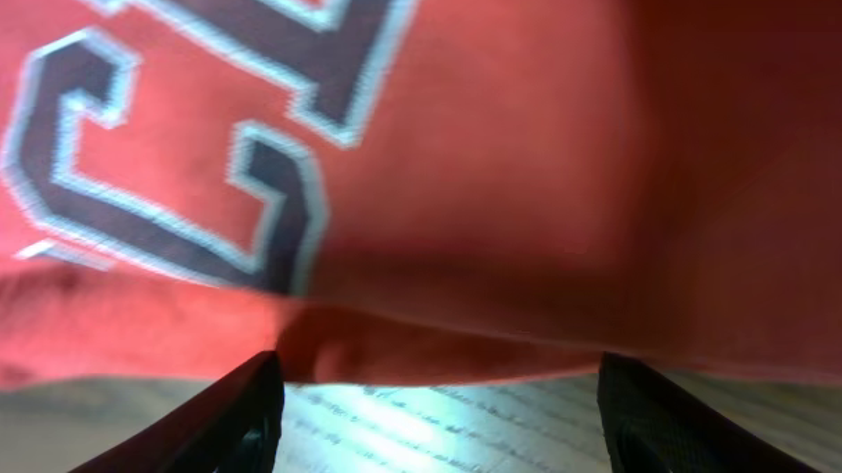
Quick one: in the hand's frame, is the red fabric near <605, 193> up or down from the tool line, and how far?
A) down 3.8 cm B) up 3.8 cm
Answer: B
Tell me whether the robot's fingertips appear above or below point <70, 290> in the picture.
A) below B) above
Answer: A
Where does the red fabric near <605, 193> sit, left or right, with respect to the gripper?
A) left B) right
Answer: B
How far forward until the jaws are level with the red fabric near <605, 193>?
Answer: 1.4 cm
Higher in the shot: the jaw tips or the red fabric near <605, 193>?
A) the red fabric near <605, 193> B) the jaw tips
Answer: A
